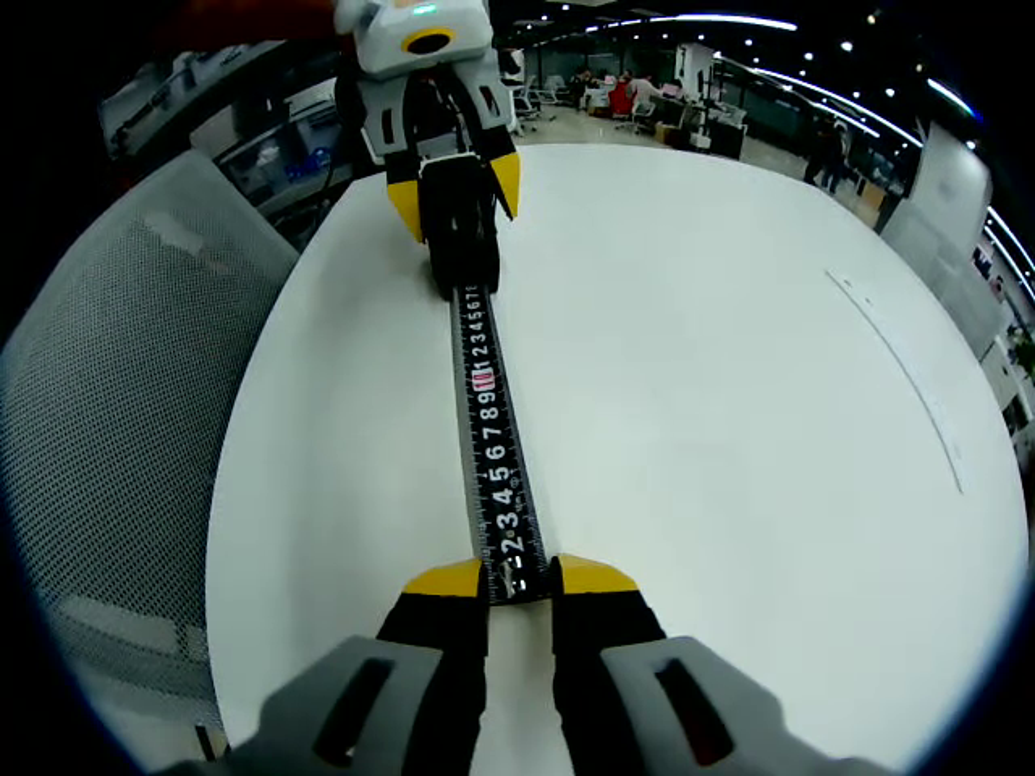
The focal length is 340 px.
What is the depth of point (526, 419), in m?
0.17
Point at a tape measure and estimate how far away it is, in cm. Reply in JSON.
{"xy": [502, 508], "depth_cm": 13.0}
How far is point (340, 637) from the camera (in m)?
0.11
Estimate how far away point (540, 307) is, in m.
0.21
